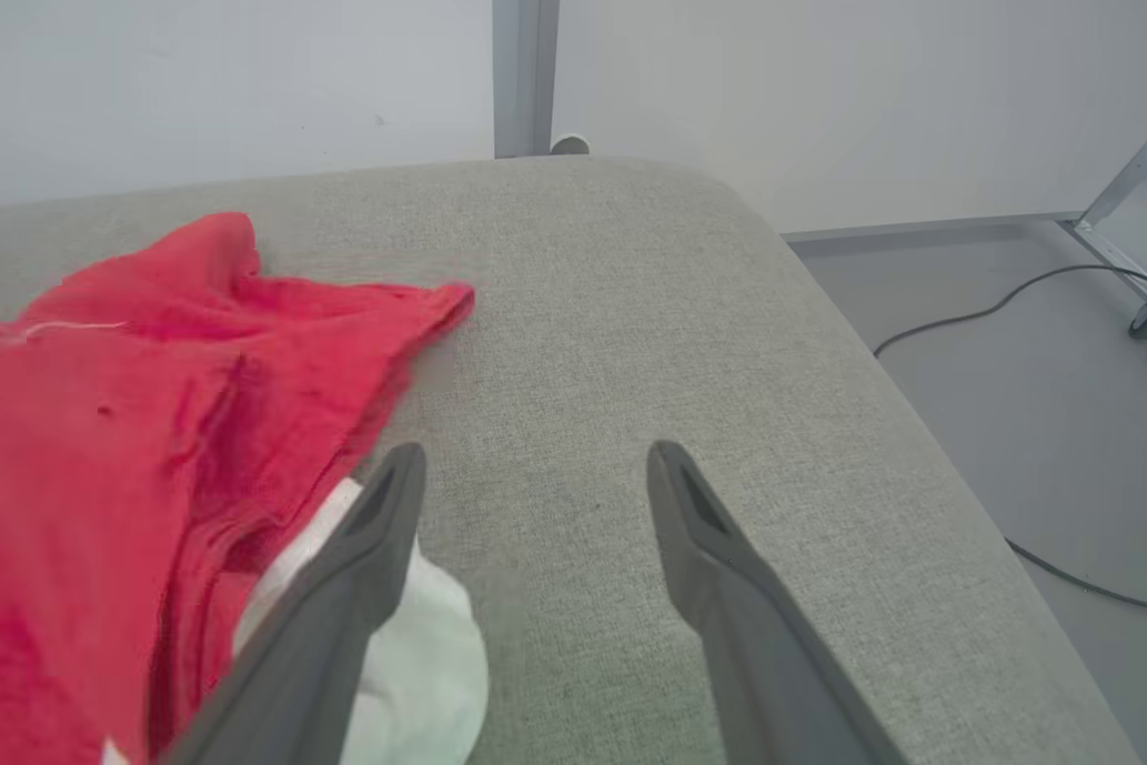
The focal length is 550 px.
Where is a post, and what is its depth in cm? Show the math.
Location: (523, 54)
Opposite edges: (492, 62), (555, 62)
Size in pixels = 555 - 492 = 63 px
Actual size: about 5.5 cm
Distance = focal length * actual size / size in pixels = 550 * 5.5 / 63 = 48.0 cm
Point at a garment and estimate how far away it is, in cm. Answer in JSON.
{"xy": [37, 432], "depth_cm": 15.9}
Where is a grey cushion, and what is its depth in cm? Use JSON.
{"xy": [657, 300], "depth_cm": 26.0}
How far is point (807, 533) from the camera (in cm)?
18.9
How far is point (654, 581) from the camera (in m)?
0.175
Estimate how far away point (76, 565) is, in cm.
14.6
